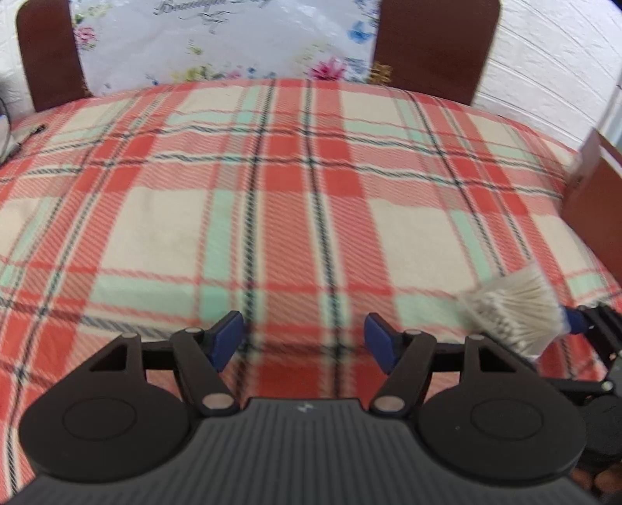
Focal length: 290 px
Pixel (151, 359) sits 9 centimeters from the camera.
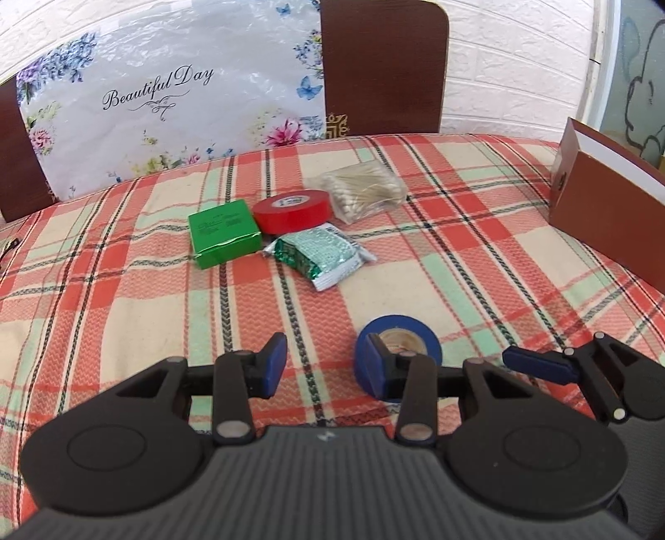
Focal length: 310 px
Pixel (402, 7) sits 32 centimeters from the camera.
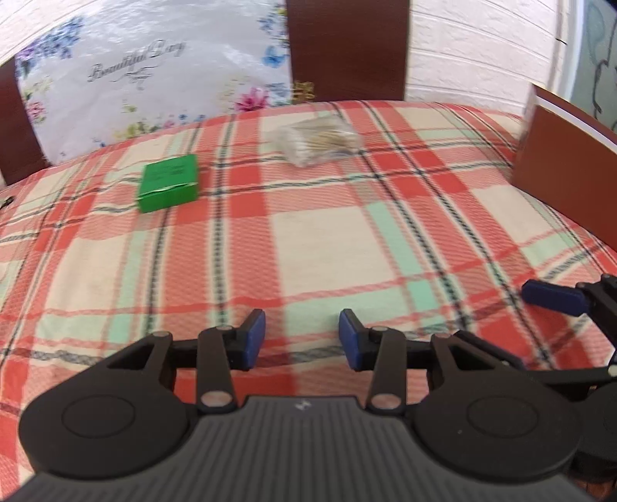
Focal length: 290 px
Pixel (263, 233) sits 22 centimeters from the camera.
